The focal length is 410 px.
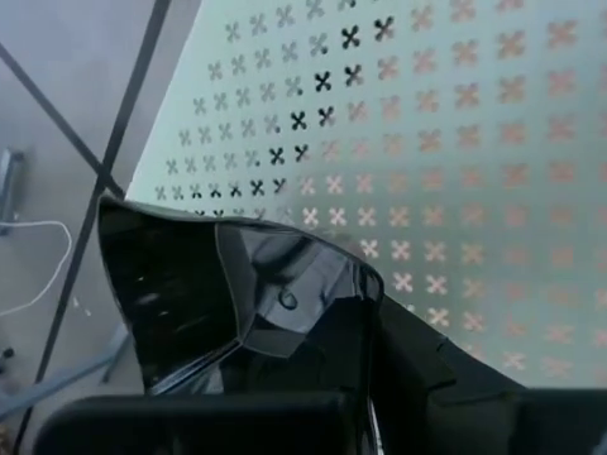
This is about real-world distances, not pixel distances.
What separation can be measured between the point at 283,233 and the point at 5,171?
271.9cm

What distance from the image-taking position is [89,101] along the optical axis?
1.84 m

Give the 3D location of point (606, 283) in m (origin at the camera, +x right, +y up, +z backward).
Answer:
(0.079, -0.015, -0.102)

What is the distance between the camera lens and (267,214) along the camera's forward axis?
15.9 cm

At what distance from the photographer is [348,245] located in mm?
142

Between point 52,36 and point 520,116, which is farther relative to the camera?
point 52,36

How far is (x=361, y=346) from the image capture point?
2.93 inches

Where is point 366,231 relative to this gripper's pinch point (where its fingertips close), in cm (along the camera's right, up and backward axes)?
(0.7, 1.9, -2.8)

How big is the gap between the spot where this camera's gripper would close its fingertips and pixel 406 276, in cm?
3.1

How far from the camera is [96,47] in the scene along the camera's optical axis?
1716mm

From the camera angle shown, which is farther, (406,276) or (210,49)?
(210,49)

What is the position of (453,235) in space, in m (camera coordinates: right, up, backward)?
(0.045, -0.002, -0.121)

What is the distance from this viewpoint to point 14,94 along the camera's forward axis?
6.982ft

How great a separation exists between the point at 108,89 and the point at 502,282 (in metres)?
1.94

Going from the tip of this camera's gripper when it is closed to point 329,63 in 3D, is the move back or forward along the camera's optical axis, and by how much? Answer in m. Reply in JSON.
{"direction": "forward", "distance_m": 0.022}

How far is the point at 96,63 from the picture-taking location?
68.58 inches

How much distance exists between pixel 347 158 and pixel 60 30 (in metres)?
2.17

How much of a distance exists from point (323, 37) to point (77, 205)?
7.384 feet

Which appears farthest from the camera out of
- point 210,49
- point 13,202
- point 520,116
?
point 13,202

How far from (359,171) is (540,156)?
5.2 cm

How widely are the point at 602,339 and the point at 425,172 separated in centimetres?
6.6

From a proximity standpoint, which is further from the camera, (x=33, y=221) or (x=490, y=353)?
(x=33, y=221)

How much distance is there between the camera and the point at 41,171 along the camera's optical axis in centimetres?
217.9

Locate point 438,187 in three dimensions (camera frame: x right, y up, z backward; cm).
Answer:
(4.0, 1.2, -12.0)

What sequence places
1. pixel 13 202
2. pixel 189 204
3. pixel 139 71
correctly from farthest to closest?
pixel 13 202
pixel 139 71
pixel 189 204

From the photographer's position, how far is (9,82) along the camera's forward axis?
2.13 m

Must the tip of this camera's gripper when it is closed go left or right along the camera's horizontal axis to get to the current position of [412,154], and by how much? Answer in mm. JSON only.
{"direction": "right", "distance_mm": 19}
